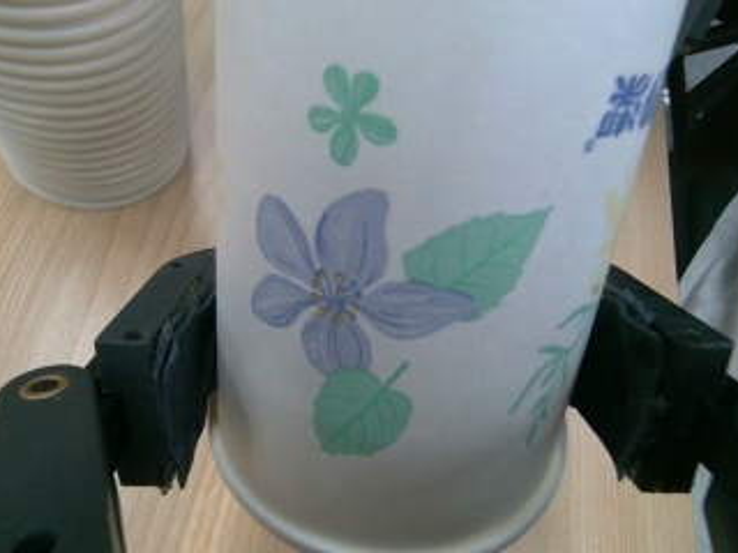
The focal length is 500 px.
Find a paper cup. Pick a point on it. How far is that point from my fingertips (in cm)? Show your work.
Where the fingertips would meet: pixel (376, 285), depth ≈ 11.2 cm
Paper cup: pixel (432, 123), depth ≈ 5.0 cm
Ahead = object depth − fingertip depth = 5.0 − 11.2 = -6.2 cm
Right of the fingertips ≈ 0.0 cm
Down from the fingertips ≈ -1.7 cm
Straight-line distance = √(ahead² + right² + down²) = √((-6.2)² + 0.0² + (-1.7)²) = 6.4 cm
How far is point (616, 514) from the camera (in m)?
0.19
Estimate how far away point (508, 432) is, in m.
0.07
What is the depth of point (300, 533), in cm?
7.6
